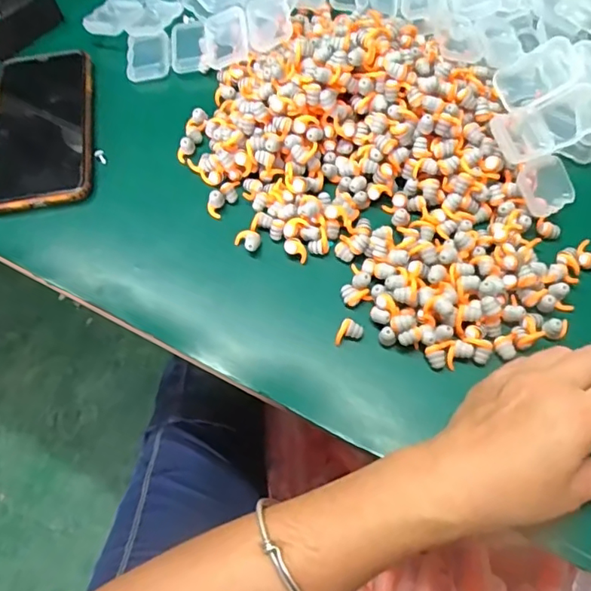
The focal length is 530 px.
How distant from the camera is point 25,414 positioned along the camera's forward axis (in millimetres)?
1063

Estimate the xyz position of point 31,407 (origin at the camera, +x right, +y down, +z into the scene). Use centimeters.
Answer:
(-53.3, 22.6, 106.5)

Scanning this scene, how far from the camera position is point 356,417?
0.319m

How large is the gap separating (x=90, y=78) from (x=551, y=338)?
404 mm

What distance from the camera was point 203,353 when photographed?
33.9 cm

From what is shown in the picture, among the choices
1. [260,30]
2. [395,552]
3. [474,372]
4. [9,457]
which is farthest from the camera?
[9,457]

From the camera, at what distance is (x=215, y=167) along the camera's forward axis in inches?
15.30

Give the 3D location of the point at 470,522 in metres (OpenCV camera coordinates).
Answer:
(0.085, 0.110, 0.256)

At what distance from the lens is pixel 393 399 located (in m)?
0.327

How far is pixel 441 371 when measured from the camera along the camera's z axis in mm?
333

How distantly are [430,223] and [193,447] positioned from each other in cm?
29.0

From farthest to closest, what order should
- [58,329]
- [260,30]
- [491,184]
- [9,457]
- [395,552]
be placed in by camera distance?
[58,329], [9,457], [260,30], [491,184], [395,552]

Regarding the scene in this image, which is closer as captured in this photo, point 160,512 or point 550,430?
point 550,430

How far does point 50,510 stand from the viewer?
97.3cm

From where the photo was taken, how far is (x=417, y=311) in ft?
1.115

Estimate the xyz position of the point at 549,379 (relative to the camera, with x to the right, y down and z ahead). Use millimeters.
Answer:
(133, 44, 276)

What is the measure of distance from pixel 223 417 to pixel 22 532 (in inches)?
27.81

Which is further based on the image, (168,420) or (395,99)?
(168,420)

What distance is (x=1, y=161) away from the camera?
39.9 centimetres

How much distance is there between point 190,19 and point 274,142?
18.3 cm

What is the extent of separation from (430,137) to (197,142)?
0.579 ft

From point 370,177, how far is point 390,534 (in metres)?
0.237

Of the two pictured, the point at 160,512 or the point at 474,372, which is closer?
the point at 474,372
